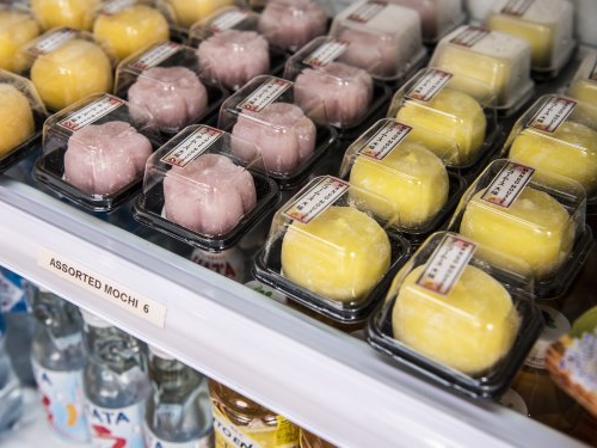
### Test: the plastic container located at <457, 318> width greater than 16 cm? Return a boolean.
False

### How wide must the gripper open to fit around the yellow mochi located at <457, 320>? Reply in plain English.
The width of the yellow mochi located at <457, 320> is 6 cm.

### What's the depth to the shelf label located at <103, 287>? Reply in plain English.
The shelf label located at <103, 287> appears at a camera distance of 63 cm.

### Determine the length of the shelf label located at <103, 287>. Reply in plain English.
In the real world, the longest dimension of the shelf label located at <103, 287> is about 7 cm.

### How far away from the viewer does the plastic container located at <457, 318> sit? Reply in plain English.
The plastic container located at <457, 318> is at a depth of 56 cm.

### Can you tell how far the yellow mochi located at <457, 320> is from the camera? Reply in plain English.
Looking through the camera, the yellow mochi located at <457, 320> is about 56 cm away.

